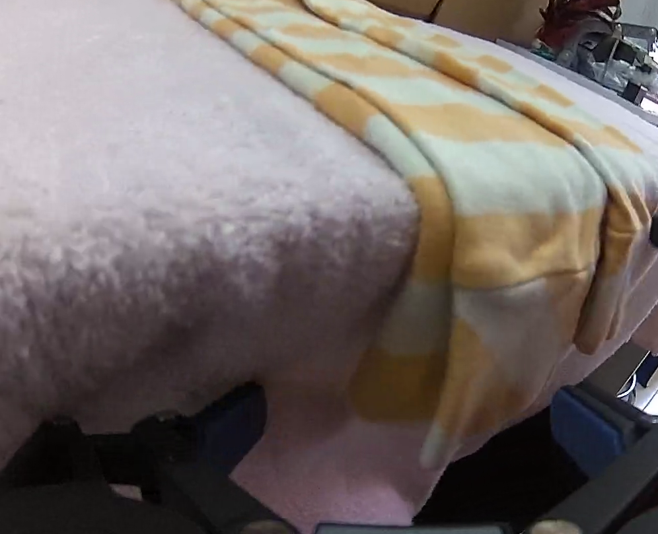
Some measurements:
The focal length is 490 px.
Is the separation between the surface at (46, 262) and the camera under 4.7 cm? No
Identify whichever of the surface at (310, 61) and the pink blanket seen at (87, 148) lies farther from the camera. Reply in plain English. The surface at (310, 61) is further.
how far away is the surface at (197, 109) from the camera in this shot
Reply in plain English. Estimated at 11.7 cm.
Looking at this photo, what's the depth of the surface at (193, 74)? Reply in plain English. I'd estimate 14.2 cm.
